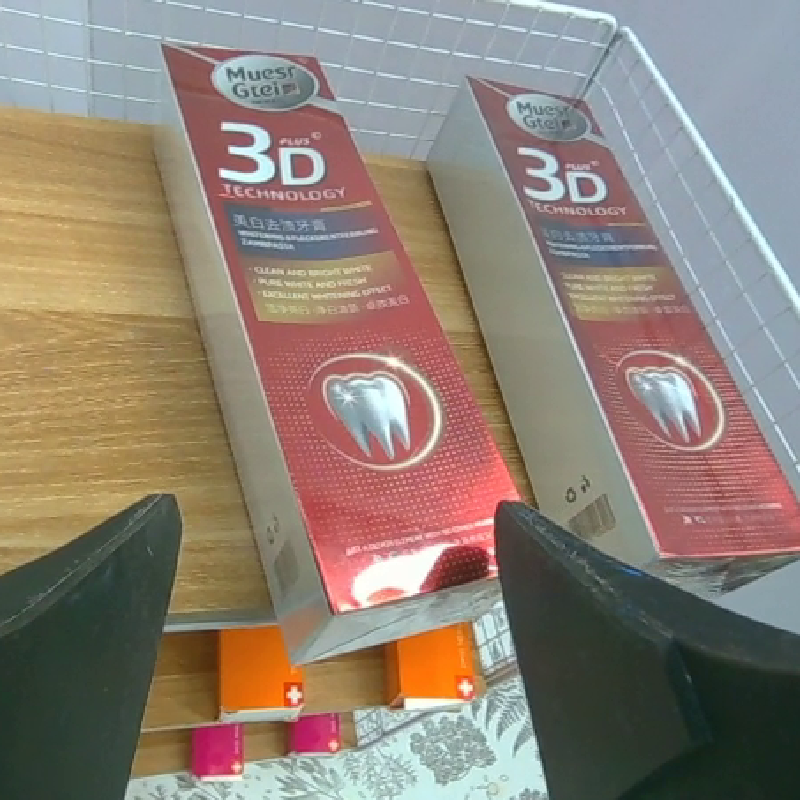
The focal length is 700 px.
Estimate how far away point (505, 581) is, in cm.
14.2
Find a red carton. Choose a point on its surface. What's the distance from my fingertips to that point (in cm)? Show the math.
Where the fingertips would meet: pixel (334, 514), depth ≈ 14.9 cm
Red carton: pixel (643, 445), depth ≈ 18.4 cm
Forward = object depth - fingertip depth = 18.4 - 14.9 = 3.5 cm
Right of the fingertips ≈ 8.2 cm
Down from the fingertips ≈ -1.4 cm
Straight-line distance = sqrt(forward^2 + right^2 + down^2) = sqrt(3.5^2 + 8.2^2 + (-1.4)^2) = 9.0 cm
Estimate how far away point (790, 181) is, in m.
0.365
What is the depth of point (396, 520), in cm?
15.5
